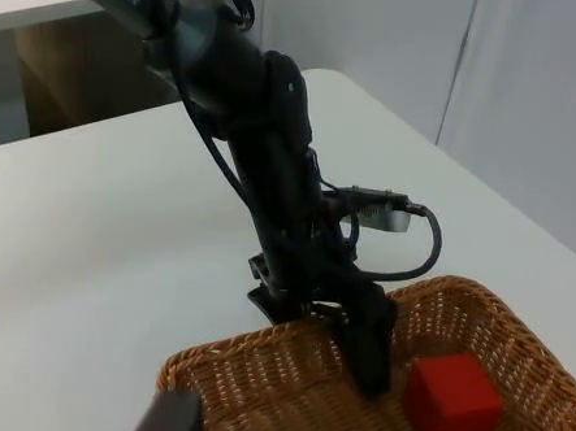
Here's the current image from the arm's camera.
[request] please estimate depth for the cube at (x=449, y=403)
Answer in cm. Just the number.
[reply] 58.6
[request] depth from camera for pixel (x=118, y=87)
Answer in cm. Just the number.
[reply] 185.0
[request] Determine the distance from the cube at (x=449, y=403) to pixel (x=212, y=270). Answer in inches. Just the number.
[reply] 10.7
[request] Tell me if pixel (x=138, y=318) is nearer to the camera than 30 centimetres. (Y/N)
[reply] N.
